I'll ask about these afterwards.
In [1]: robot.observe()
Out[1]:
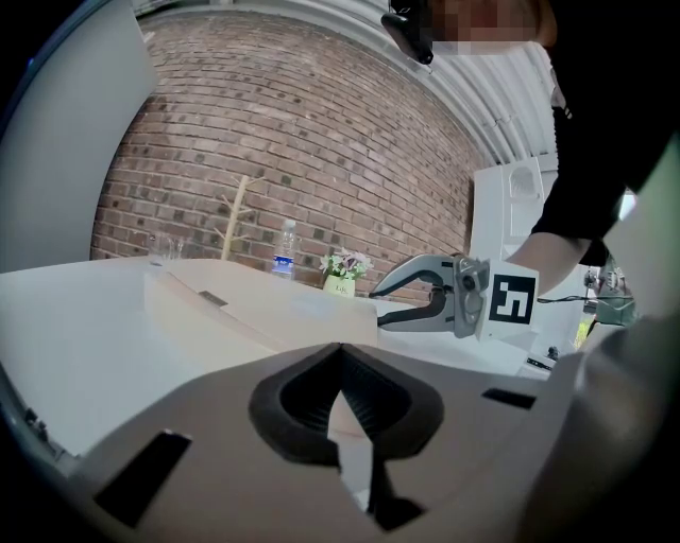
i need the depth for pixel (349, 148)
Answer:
Around 65.4 centimeters
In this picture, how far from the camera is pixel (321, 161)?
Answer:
Around 61.3 centimeters
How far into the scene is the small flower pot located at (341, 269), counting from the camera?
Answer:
Around 58.9 centimeters
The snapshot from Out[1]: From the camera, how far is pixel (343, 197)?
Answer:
Around 67.4 centimeters
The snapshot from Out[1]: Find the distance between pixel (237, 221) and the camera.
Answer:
Around 52.4 centimeters
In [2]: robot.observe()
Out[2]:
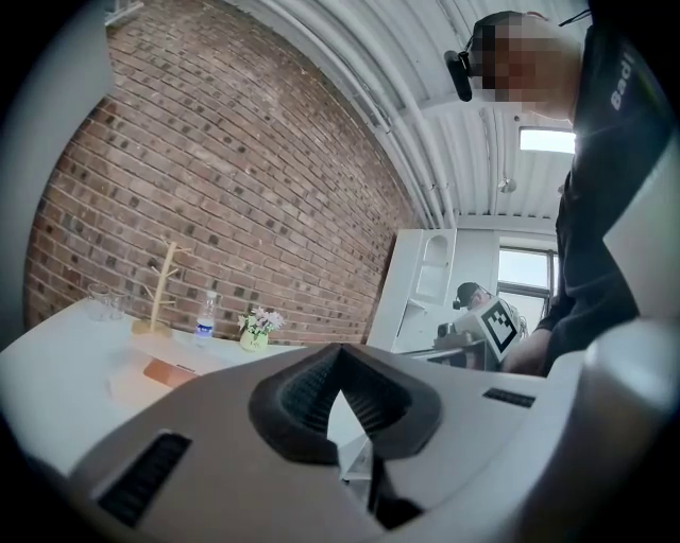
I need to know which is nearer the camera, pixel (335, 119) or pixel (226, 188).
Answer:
Pixel (226, 188)
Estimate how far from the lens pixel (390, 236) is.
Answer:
Around 155.5 centimeters
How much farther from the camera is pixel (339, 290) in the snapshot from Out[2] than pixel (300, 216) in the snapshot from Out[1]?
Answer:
51.3 centimeters
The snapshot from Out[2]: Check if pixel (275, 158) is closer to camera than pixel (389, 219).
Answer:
Yep
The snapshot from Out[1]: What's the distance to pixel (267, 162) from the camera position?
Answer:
Around 53.3 centimeters
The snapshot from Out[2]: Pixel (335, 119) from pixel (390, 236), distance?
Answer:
Around 112.7 centimeters
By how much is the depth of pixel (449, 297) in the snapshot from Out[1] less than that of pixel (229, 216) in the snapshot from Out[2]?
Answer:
41.2 centimeters
